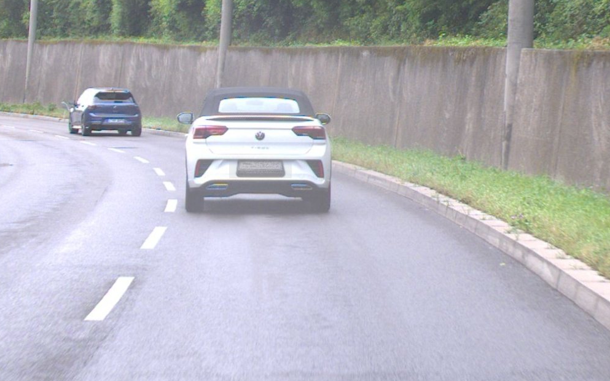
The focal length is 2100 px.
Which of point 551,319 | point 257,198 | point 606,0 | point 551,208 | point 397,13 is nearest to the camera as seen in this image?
point 551,319

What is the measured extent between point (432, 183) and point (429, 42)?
15.0m

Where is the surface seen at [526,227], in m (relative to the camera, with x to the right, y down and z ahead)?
(2.11, 0.35, 19.99)

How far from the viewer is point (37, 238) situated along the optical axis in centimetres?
2065

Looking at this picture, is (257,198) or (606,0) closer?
(257,198)

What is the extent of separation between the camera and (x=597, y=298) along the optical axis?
14.4m

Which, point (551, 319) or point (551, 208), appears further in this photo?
point (551, 208)

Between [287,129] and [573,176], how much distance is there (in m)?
3.79

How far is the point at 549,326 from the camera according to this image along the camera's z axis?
1313cm

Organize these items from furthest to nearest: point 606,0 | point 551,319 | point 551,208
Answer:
point 606,0
point 551,208
point 551,319

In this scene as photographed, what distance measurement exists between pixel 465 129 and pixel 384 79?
10.1 meters

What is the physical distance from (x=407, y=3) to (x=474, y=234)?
2897 centimetres

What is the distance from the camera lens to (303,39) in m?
63.3

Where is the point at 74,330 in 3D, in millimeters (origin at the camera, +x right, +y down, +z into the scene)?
(-1415, 854, 13048)

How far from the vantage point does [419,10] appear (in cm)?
5032

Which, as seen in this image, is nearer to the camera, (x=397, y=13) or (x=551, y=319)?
(x=551, y=319)

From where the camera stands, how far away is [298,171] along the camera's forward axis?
2426 cm

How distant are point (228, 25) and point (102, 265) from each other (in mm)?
55088

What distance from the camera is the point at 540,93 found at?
1146 inches

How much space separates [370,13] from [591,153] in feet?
101

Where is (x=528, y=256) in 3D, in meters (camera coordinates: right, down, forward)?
(1.98, 0.58, 18.60)

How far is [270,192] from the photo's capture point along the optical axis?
24.5 m

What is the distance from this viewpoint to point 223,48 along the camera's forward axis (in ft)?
221
